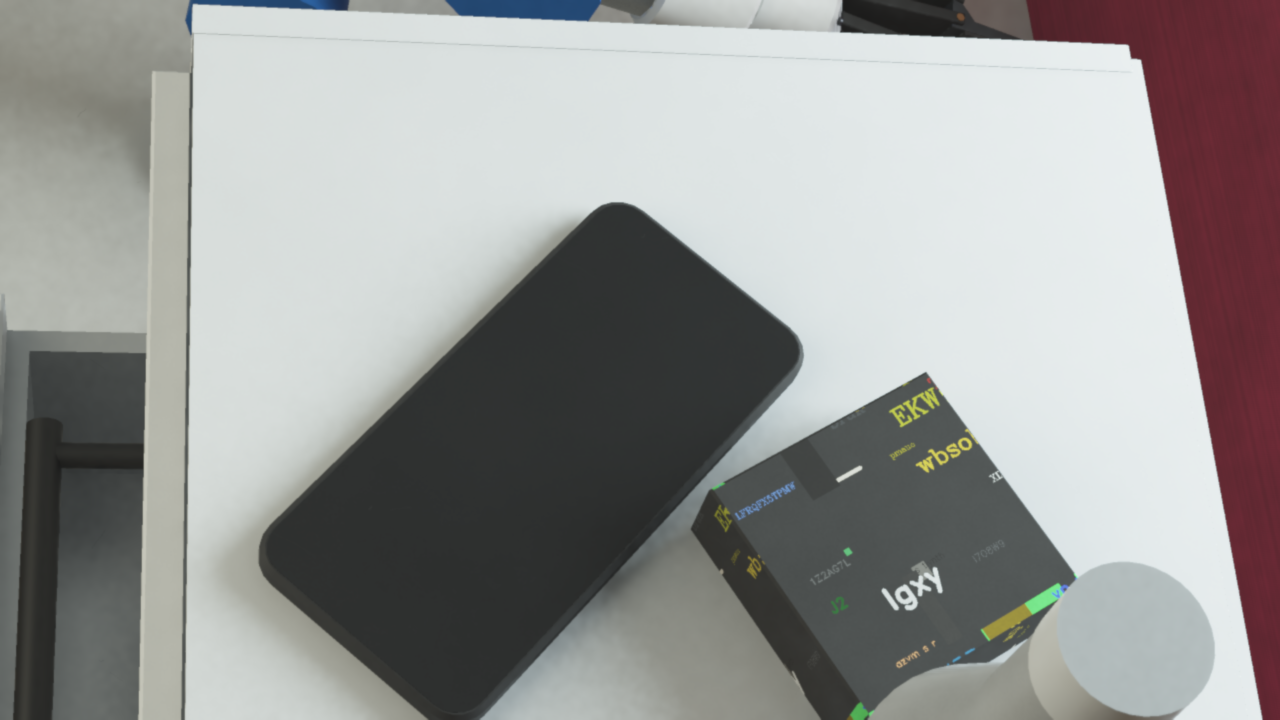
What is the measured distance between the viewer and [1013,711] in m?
0.492

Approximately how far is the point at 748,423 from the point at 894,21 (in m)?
0.712

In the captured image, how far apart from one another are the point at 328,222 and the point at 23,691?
160 mm

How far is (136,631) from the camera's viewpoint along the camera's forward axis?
97.4 centimetres

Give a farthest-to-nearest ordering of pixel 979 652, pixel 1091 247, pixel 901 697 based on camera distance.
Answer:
pixel 1091 247
pixel 979 652
pixel 901 697

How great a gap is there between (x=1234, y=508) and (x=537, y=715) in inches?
31.76

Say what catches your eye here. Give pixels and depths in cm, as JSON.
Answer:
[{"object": "phone", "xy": [530, 463], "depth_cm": 71.3}]

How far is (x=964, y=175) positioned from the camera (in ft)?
2.601

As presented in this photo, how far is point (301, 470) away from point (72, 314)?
0.840 m

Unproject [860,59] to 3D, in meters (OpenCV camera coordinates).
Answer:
(0.068, -0.093, 0.805)

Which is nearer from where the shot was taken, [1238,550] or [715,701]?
[715,701]

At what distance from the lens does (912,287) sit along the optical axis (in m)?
0.771

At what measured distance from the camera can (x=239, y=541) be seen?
0.697m

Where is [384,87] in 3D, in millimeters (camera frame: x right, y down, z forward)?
(-76, -81, 771)

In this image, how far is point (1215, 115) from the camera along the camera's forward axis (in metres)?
1.439

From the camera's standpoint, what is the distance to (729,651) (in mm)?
707

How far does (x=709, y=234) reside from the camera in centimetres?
76.7

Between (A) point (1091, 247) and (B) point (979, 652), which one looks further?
(A) point (1091, 247)
